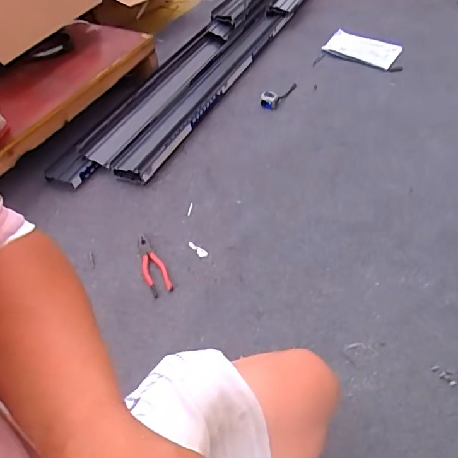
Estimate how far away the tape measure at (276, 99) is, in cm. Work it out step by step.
Edges: (260, 97), (296, 87)
Actual size parallel to the image plane ≈ 13.7 cm
Apparent size = √((296 - 260)² + (97 - 87)²) = 37 px
Focal length ≈ 420 px
Depth = focal length · actual size / apparent size = 420 · 13.7 / 37 = 155.5 cm
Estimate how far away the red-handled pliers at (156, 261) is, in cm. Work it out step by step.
Edges: (142, 235), (167, 291)
Actual size parallel to the image plane ≈ 15.4 cm
Apparent size = √((167 - 142)² + (291 - 235)²) = 61 px
Depth = focal length · actual size / apparent size = 420 · 15.4 / 61 = 106.0 cm
